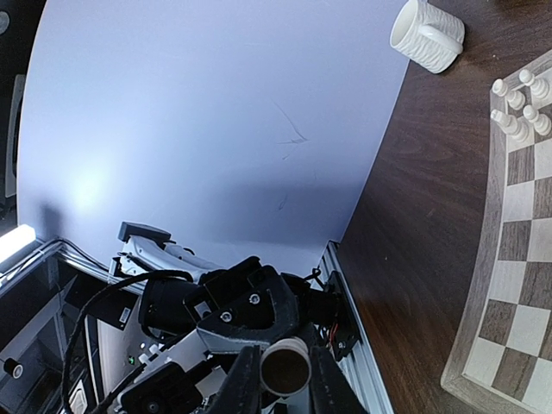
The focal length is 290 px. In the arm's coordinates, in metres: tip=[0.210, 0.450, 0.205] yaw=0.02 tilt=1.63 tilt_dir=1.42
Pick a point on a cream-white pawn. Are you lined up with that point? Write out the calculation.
Cream-white pawn: pixel (514, 97)
Going straight down, the gripper lands at: (285, 361)
Offset right in the picture ~ 0.179 m
Offset up in the picture ~ 0.122 m
Picture right, in the arm's axes = (cos(yaw), sin(yaw)) = (cos(0.02), sin(0.02)) = (1.000, 0.020)
Picture up, in the arm's axes = (-sin(yaw), cos(yaw)) = (-0.020, 1.000)
Move = offset right * picture right + offset up * picture up = 0.179 * (1.000, 0.020) + 0.122 * (-0.020, 1.000) = (0.177, 0.126) m
Target = tip + move = (0.210, 0.450) + (0.177, 0.126) = (0.387, 0.576) m
Length of the move = sqrt(0.177**2 + 0.126**2) = 0.217 m
Lined up (within 0.02 m)? 0.217 >= 0.02, so no
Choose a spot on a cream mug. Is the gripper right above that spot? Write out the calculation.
Cream mug: pixel (426, 34)
Going straight down, the gripper lands at: (285, 361)
Offset right in the picture ~ 0.271 m
Offset up in the picture ~ 0.274 m
Picture right, in the arm's axes = (cos(yaw), sin(yaw)) = (cos(0.02), sin(0.02)) = (1.000, 0.020)
Picture up, in the arm's axes = (-sin(yaw), cos(yaw)) = (-0.020, 1.000)
Move = offset right * picture right + offset up * picture up = 0.271 * (1.000, 0.020) + 0.274 * (-0.020, 1.000) = (0.266, 0.279) m
Target = tip + move = (0.210, 0.450) + (0.266, 0.279) = (0.476, 0.729) m
Length of the move = sqrt(0.266**2 + 0.279**2) = 0.385 m
Lined up (within 0.02 m)? 0.385 >= 0.02, so no
